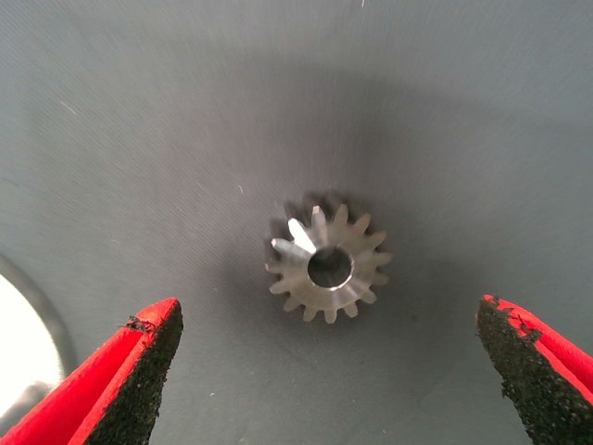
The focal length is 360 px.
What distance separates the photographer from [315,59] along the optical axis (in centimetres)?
13.3

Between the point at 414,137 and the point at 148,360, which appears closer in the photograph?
the point at 148,360

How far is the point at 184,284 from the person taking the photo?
0.476 ft

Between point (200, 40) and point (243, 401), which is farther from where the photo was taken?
point (243, 401)

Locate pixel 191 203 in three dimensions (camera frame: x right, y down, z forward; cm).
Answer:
(-4.3, -0.5, 13.8)

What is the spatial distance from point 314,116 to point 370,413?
138 mm

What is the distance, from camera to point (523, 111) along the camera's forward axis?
0.15 m

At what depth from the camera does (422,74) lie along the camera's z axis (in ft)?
0.45

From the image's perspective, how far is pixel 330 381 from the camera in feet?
0.54

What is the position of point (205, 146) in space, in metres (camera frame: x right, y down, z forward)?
(-0.037, -0.027, 0.134)

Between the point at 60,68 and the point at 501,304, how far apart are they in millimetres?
159

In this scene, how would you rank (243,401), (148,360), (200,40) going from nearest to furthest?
(148,360)
(200,40)
(243,401)

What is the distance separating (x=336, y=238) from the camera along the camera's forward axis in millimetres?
140

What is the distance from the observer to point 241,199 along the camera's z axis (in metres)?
0.14

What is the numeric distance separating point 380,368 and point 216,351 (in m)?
0.07

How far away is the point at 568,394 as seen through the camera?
6.7 centimetres

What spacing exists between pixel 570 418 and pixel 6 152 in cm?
17.7

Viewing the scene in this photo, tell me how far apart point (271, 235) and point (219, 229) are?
0.02 metres

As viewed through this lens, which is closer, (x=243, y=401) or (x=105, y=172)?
(x=105, y=172)

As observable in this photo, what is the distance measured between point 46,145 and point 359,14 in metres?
0.12

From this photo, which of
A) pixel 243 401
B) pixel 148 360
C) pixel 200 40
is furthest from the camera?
pixel 243 401

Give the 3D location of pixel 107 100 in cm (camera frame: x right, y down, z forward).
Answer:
(-7.1, -4.2, 12.8)

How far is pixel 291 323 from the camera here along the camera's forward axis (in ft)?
0.51
